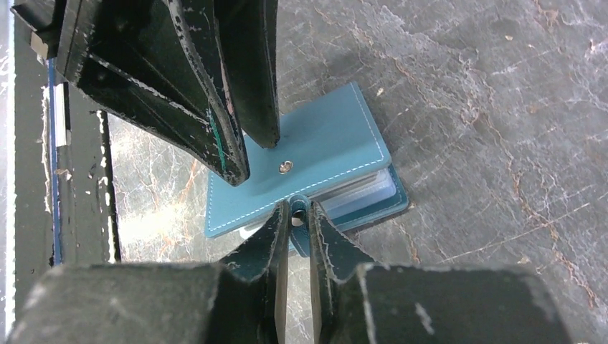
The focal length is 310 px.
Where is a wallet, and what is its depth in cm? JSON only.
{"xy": [325, 166], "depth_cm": 15.6}
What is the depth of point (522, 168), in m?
0.159
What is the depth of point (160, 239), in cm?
23.0
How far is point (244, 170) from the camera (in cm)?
14.7
